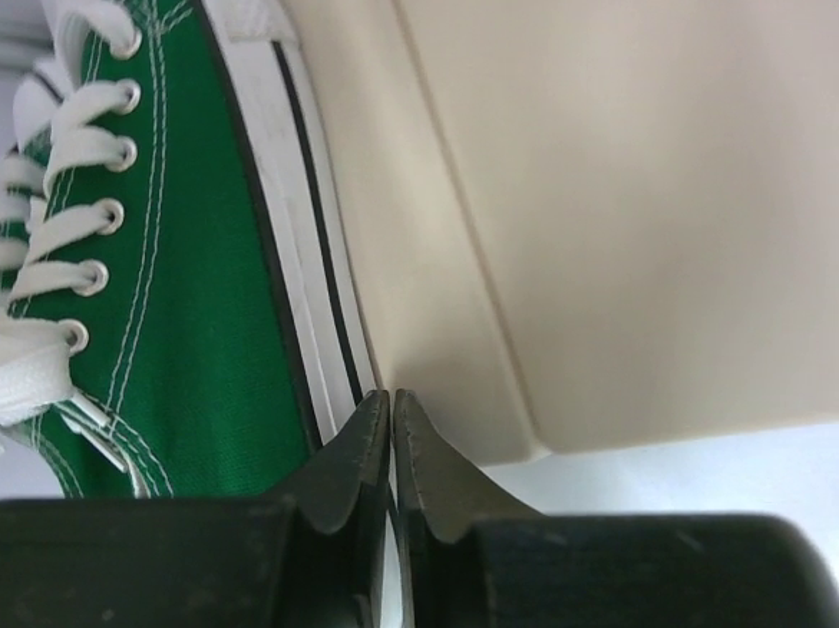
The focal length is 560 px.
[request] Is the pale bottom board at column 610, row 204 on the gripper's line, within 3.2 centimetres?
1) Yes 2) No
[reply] 2
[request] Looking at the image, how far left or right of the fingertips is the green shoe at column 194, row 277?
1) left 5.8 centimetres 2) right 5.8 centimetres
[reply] 1
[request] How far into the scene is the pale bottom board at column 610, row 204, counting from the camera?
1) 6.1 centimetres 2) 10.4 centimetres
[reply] 2
